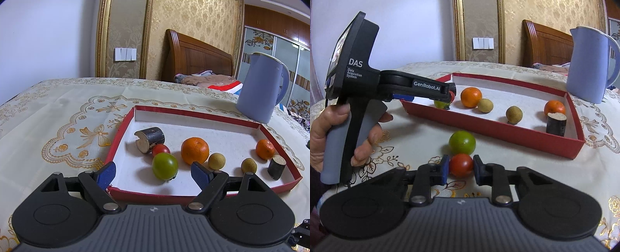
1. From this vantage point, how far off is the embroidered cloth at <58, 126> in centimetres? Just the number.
26
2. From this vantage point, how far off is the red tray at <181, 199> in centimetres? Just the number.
13
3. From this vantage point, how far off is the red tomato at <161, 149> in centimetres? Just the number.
20
